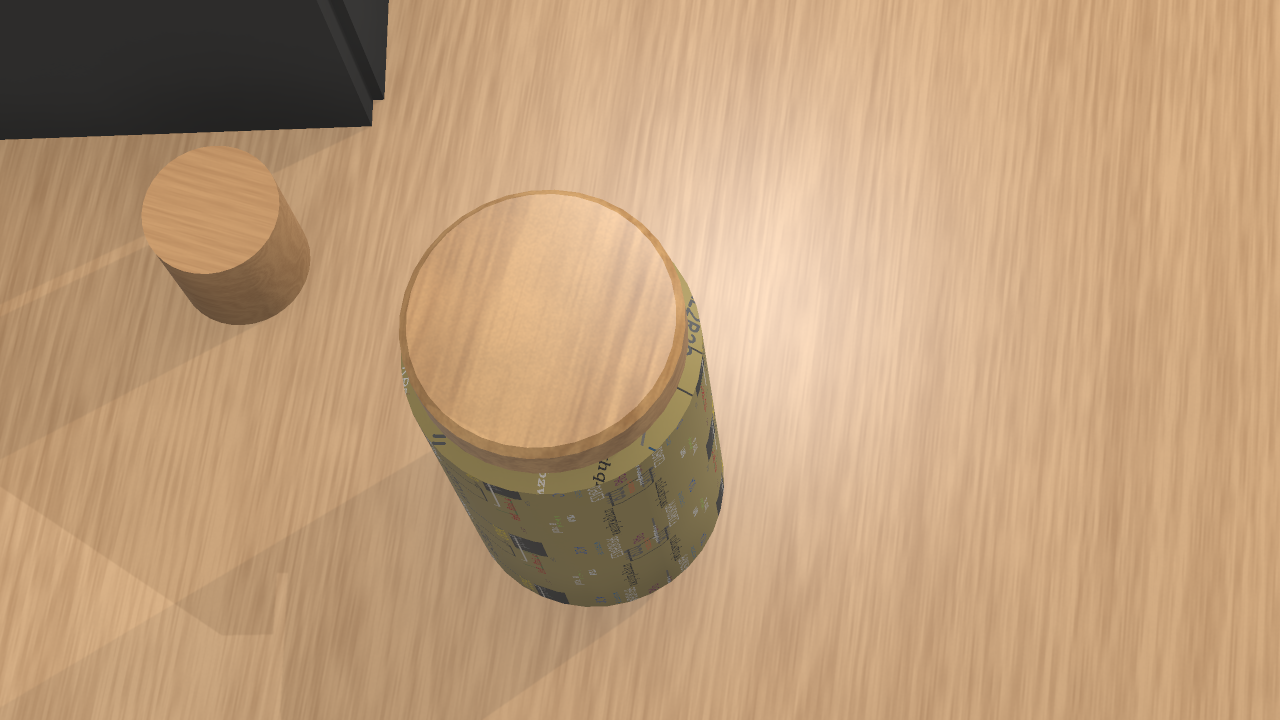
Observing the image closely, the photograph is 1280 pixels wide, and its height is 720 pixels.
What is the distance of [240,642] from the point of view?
63.3 centimetres

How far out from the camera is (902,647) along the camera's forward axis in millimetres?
616

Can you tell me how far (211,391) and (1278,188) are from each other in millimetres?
319

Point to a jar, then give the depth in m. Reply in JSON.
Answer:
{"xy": [566, 394], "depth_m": 0.507}

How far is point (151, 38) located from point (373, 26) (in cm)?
7.2

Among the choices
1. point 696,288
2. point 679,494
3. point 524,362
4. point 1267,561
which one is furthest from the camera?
point 696,288

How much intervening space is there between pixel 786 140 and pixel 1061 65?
3.38 inches

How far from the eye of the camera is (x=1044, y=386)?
0.639m

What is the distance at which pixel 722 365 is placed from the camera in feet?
2.130

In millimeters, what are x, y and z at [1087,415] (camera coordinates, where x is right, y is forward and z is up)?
(127, 635, -16)

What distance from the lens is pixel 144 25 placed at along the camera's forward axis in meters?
0.626

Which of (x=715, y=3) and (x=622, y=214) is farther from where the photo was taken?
(x=715, y=3)

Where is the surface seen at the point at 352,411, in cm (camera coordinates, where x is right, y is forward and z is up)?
(-8.4, 65.4, -1.5)

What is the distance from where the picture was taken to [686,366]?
0.525 metres

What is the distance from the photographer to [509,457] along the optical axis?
50.6 centimetres

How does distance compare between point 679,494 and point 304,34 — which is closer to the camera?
point 679,494

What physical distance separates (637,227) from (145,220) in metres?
0.182

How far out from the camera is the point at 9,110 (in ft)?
2.217
